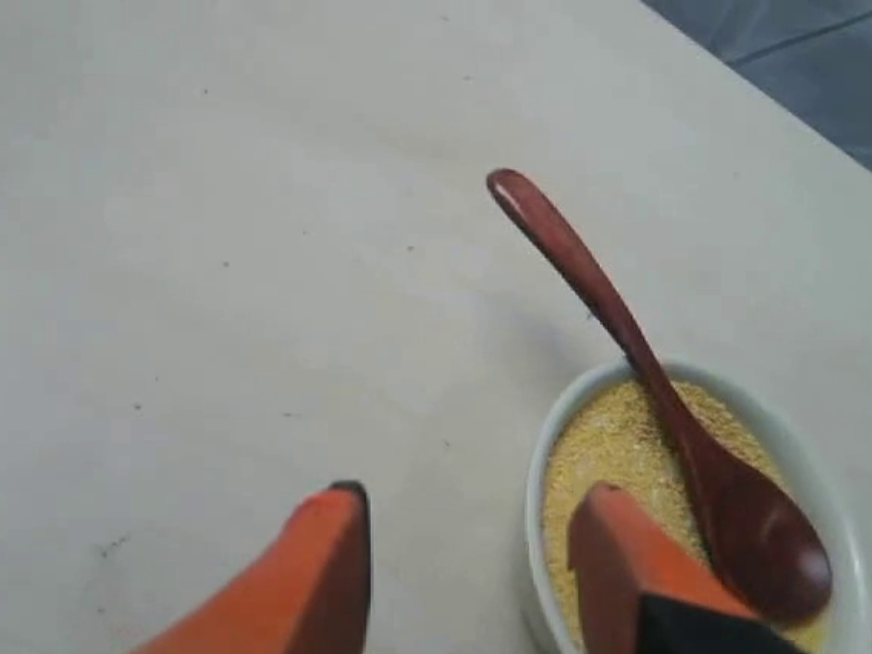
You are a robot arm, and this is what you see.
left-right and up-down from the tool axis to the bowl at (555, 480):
right by 1 in, then down by 2 in
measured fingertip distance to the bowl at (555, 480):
4 in
